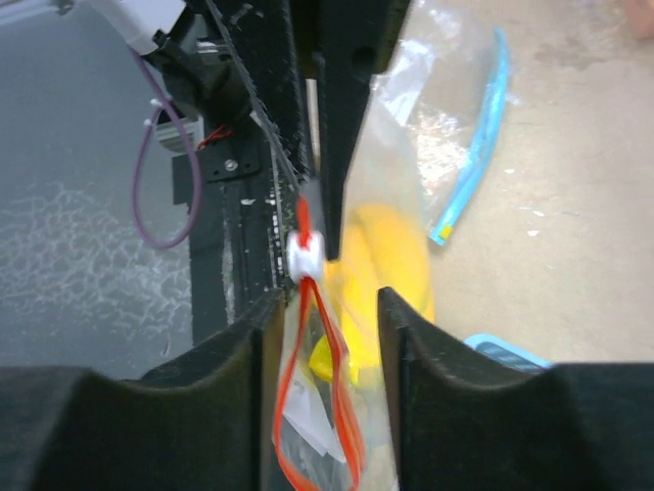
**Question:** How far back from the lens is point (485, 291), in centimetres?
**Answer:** 40.3

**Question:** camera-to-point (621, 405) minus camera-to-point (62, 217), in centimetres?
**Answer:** -48.9

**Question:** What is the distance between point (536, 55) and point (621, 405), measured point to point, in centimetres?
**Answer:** 52.5

